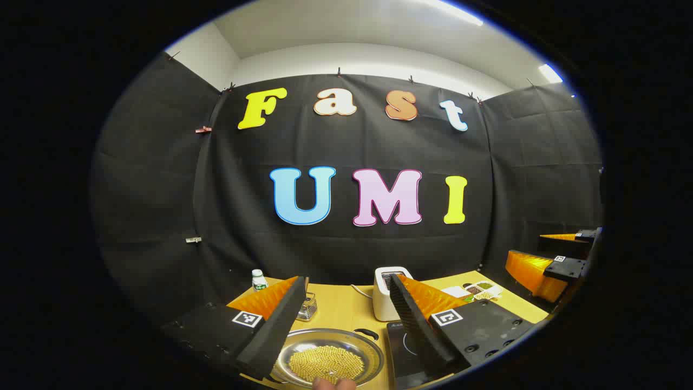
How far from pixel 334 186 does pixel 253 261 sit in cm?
64.9

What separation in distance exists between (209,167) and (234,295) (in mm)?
928

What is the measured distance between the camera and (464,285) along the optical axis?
0.544m

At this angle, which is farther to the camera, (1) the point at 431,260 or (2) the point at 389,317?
(1) the point at 431,260

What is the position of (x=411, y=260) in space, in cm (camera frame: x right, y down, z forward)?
(35.3, 37.5, 82.9)

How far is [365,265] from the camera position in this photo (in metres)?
0.832

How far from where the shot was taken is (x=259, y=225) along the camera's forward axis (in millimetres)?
813

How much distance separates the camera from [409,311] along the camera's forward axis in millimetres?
76

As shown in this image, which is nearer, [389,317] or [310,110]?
[389,317]

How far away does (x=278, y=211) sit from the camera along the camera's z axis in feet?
2.689

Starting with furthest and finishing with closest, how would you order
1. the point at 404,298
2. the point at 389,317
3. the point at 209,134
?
1. the point at 209,134
2. the point at 389,317
3. the point at 404,298

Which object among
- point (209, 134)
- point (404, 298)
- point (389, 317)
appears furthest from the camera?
point (209, 134)

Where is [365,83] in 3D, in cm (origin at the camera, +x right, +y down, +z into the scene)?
(12.7, -82.3, 85.0)

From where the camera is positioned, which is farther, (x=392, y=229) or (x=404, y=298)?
(x=392, y=229)

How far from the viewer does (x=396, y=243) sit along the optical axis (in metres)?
0.836

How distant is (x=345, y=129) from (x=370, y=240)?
2.168 feet

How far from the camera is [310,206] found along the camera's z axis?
0.828m

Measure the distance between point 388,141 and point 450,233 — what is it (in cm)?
67.6

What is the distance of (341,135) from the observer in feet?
2.758

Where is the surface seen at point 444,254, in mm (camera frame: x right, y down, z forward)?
(564, 354, 823)

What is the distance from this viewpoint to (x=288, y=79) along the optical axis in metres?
0.837

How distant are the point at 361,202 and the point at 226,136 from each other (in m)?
0.929

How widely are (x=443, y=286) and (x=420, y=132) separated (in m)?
0.911
